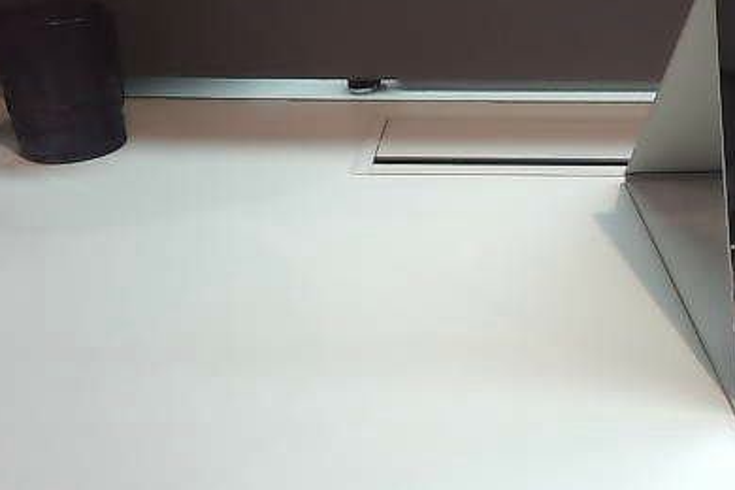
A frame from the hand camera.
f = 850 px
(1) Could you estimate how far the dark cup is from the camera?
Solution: 57.4 cm
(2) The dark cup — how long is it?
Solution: 11.0 cm
